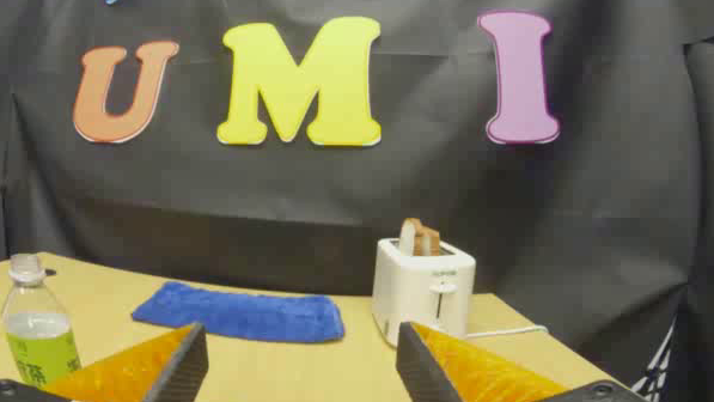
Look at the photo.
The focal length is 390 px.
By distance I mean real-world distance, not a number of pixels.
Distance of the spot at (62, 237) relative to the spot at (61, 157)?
10.0 inches
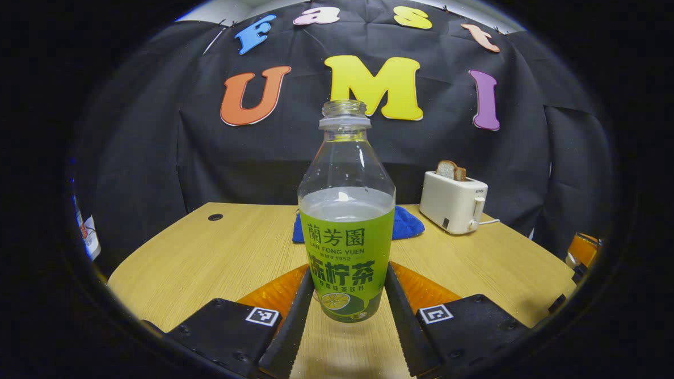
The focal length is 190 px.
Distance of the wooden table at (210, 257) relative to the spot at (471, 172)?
32.9 inches
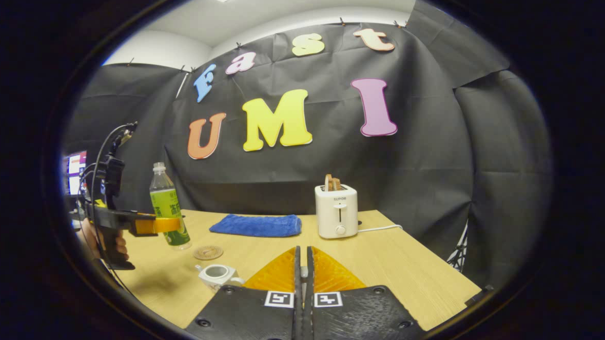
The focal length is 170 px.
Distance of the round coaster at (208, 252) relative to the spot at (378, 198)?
27.2 inches
